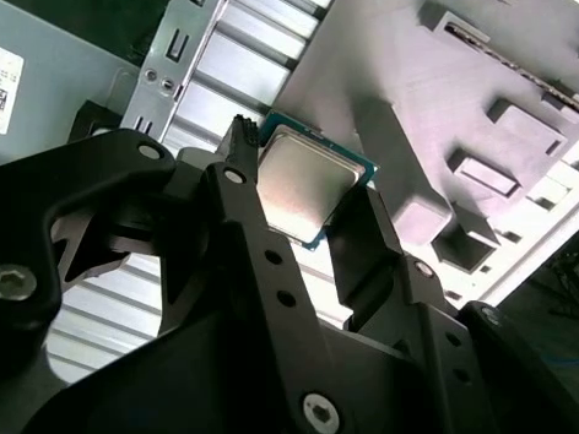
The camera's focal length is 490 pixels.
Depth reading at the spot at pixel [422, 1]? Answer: 12.6 inches.
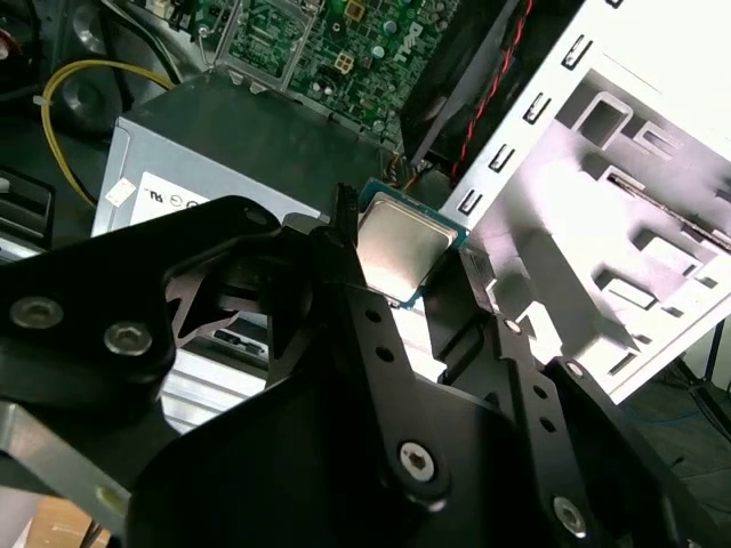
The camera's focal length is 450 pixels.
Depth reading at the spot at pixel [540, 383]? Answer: 3.9 inches.
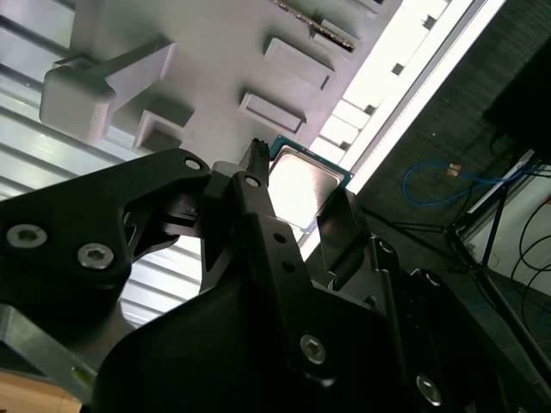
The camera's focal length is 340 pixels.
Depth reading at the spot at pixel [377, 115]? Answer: 12.2 inches.
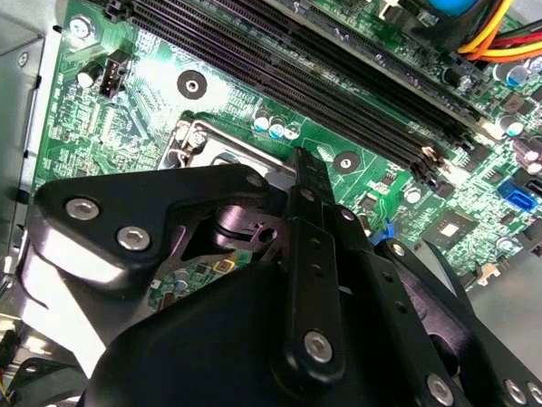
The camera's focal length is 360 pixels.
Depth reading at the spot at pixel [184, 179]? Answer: 3.9 inches.
